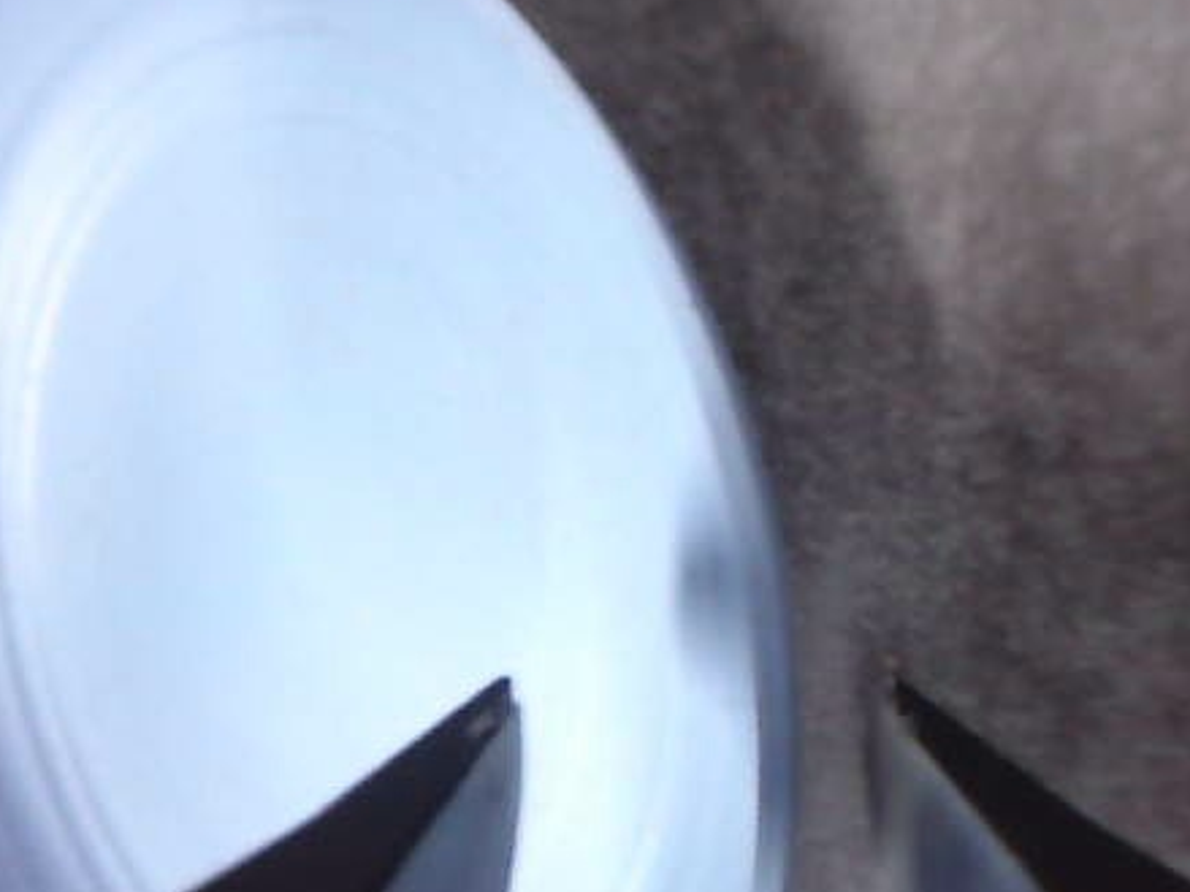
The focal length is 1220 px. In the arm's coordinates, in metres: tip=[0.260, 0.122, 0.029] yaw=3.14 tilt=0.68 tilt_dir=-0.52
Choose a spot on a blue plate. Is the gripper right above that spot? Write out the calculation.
Blue plate: pixel (215, 508)
Where the gripper would land: (774, 738)
Gap right in the picture ~ -0.109 m
Gap up in the picture ~ 0.019 m
Picture right, in the arm's axes = (cos(yaw), sin(yaw)) = (cos(3.14), sin(3.14)) = (-1.000, 0.002)
Picture up, in the arm's axes = (-sin(yaw), cos(yaw)) = (-0.002, -1.000)
Move = gap right * picture right + gap up * picture up = -0.109 * (-1.000, 0.002) + 0.019 * (-0.002, -1.000) = (0.109, -0.019) m
Target = tip + move = (0.260, 0.122) + (0.109, -0.019) = (0.369, 0.103) m
Distance to move = sqrt(0.109**2 + (-0.019)**2) = 0.111 m
Lined up (within 0.02 m)? 0.111 >= 0.02, so no
